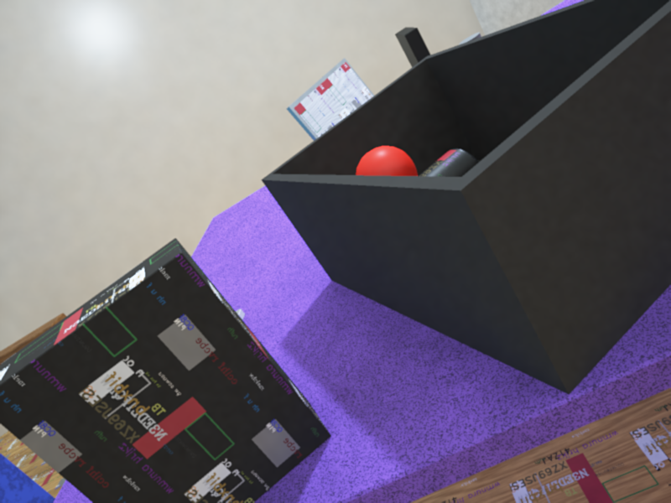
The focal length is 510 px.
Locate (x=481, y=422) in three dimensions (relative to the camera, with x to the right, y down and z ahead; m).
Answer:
(0.106, 0.123, 0.365)

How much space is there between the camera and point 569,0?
129.6 cm

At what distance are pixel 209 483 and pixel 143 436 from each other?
70mm

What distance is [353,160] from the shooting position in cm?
67.7

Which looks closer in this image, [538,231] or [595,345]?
[538,231]

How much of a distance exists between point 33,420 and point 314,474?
0.699ft

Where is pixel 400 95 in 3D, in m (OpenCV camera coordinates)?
(0.089, -0.214, 0.692)

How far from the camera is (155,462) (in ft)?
1.275

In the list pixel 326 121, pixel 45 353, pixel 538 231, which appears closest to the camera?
pixel 538 231

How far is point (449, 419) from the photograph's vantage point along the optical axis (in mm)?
384

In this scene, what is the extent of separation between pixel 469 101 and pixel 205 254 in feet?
2.479

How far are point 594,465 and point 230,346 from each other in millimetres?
966

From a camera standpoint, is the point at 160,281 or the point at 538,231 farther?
the point at 160,281

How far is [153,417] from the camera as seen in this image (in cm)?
38.2

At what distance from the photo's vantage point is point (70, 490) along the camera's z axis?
0.622 metres

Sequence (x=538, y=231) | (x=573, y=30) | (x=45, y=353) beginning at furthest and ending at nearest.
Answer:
(x=573, y=30) → (x=45, y=353) → (x=538, y=231)

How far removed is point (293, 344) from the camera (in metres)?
0.614

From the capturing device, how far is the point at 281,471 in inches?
16.90

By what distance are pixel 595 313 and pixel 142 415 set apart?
1.090 feet

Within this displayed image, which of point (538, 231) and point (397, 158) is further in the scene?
point (397, 158)

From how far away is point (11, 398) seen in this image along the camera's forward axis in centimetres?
34.4

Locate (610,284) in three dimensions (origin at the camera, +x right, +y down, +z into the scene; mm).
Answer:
(187, 23, 345)

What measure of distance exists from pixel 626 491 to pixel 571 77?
0.834 m
